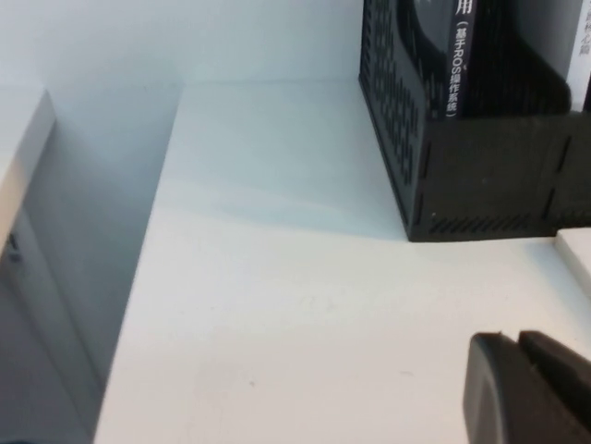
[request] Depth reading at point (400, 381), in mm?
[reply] I'd say 275 mm.
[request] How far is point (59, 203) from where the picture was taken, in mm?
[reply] The camera is 648 mm from point (59, 203).
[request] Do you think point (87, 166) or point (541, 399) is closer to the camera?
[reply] Point (541, 399).
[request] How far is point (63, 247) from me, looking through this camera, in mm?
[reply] Approximately 687 mm.
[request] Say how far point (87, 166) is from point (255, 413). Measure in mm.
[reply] ~443 mm
